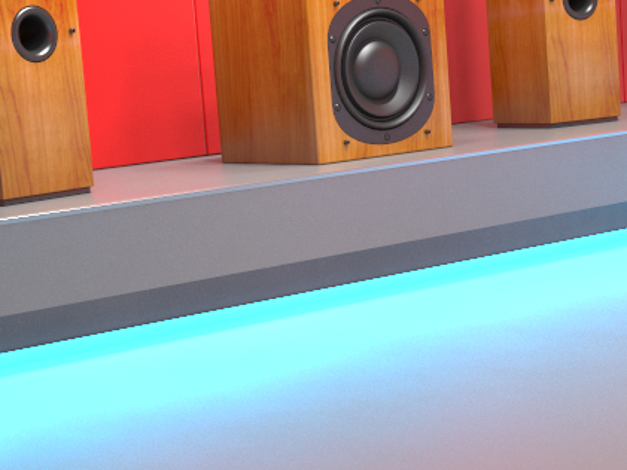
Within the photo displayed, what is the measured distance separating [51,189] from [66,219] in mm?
262

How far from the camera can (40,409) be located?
1841 millimetres

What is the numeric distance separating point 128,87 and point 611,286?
1204 millimetres

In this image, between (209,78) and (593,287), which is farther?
(209,78)

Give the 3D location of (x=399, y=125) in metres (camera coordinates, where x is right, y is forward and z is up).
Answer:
(0.18, 2.75, 0.23)

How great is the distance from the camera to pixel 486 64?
3.74 m

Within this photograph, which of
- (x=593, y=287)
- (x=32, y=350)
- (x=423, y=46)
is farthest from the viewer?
(x=423, y=46)

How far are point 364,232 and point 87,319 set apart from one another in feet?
1.76

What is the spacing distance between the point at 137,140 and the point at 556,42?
100 cm

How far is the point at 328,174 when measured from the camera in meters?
2.42

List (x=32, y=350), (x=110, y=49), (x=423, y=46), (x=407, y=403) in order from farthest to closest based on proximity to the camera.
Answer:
(x=110, y=49) → (x=423, y=46) → (x=32, y=350) → (x=407, y=403)

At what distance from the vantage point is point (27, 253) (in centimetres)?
206

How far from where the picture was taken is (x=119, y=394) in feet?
6.23

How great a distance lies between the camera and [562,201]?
9.16 feet

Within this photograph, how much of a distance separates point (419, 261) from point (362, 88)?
40 cm

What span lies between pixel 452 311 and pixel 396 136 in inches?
20.6

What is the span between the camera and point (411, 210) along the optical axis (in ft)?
8.35

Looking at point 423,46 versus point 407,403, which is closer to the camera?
point 407,403

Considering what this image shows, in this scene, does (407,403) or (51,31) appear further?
(51,31)

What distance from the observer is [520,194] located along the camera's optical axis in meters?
2.72

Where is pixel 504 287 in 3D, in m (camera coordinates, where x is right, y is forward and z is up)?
(0.36, 2.55, -0.10)

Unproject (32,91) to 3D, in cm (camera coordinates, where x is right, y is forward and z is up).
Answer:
(-50, 231, 26)

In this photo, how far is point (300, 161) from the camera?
268cm
